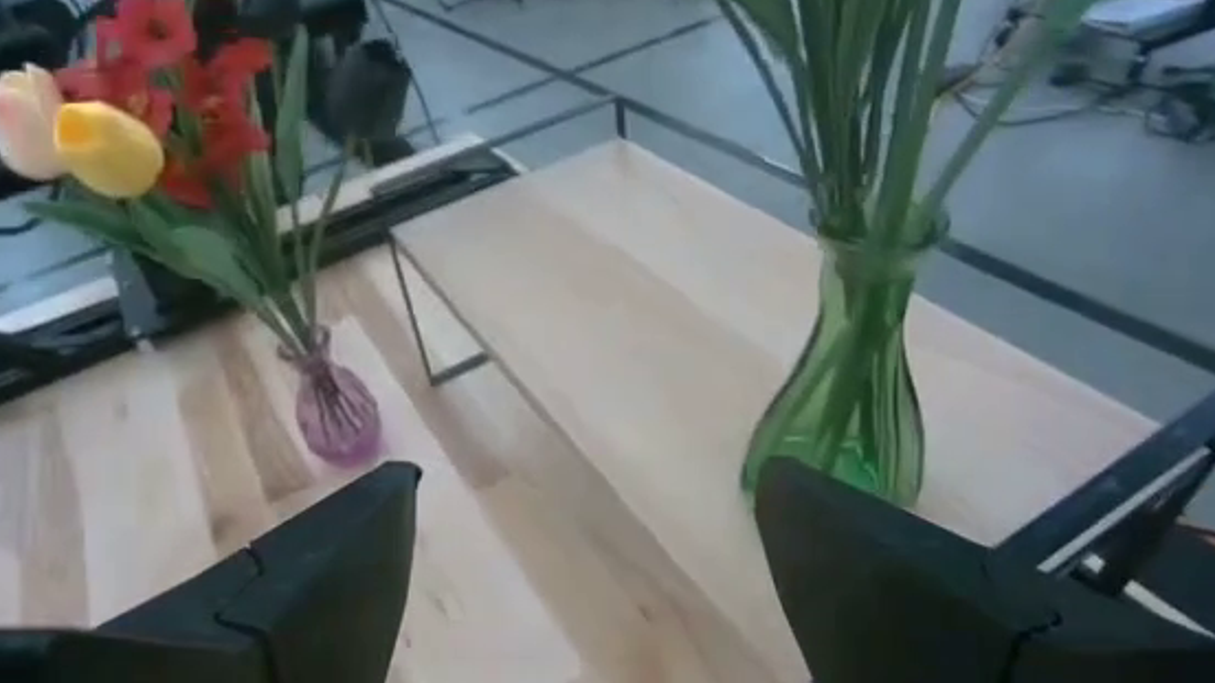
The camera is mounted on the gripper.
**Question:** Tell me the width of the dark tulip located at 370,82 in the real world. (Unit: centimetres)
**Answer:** 3.4 cm

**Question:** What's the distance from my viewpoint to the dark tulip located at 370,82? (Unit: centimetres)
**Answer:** 30.8 cm

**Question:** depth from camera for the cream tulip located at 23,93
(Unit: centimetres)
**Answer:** 30.5 cm

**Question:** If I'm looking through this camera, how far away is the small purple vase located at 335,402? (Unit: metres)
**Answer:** 0.509 m

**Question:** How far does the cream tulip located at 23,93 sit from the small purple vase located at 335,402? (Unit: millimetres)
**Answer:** 264 mm

